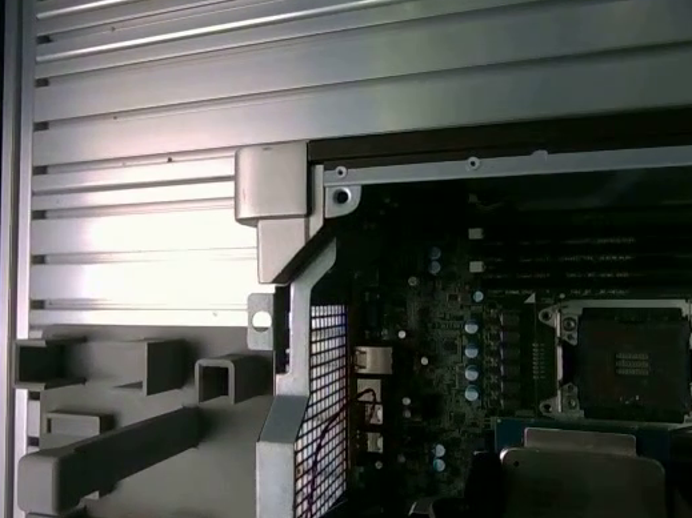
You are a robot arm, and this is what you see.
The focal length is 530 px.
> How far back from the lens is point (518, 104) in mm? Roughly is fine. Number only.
324
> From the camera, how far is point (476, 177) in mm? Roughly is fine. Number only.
181
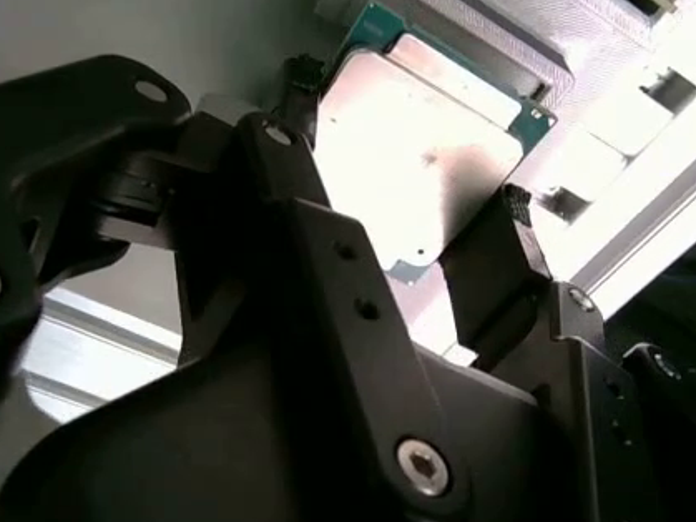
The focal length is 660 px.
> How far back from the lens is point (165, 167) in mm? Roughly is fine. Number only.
109
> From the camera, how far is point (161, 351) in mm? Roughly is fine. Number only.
222
